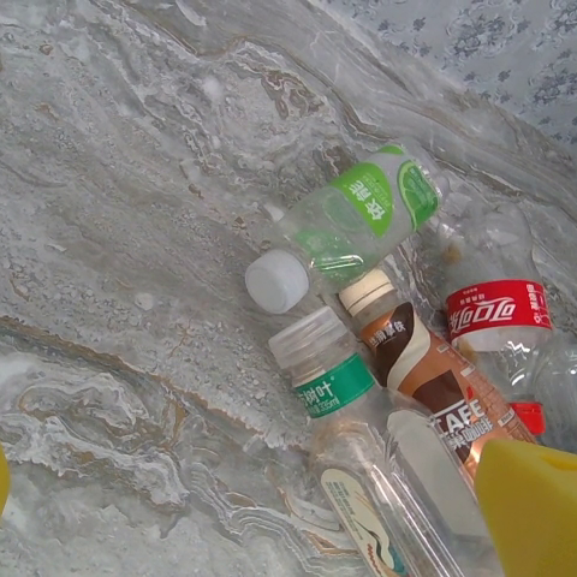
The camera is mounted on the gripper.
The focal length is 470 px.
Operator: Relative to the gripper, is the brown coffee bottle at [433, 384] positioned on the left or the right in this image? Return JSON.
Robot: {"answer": "right"}
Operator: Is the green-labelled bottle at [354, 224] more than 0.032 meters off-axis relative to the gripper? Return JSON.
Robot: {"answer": true}
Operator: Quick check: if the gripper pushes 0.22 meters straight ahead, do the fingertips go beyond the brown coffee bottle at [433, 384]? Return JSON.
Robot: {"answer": true}
